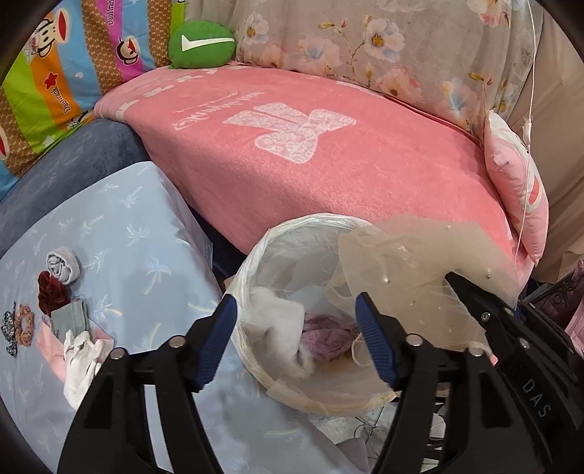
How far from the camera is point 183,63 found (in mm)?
729

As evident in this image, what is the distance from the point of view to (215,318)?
0.09 meters

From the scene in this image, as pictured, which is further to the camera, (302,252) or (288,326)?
(302,252)

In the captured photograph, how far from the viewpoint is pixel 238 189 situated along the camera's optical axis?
38.7 cm

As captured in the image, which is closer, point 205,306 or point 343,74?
point 205,306

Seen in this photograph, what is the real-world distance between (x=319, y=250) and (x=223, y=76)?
765 millimetres

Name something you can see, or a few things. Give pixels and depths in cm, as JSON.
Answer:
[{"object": "trash bin", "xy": [256, 263], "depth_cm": 25.2}]

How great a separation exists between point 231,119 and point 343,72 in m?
0.60

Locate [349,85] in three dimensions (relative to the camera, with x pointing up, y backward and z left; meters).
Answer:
(0.589, -0.703, -0.200)

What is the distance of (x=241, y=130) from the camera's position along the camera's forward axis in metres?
0.38

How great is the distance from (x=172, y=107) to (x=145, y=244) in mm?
413

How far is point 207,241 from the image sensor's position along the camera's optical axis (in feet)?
1.65

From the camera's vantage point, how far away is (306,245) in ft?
1.09

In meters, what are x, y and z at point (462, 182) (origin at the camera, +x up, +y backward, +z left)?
(0.127, -0.395, -0.372)

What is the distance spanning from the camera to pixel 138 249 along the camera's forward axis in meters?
0.26

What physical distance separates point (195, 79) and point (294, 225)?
75.9 cm

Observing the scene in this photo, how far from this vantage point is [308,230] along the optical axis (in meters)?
0.31

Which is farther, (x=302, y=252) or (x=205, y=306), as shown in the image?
(x=302, y=252)
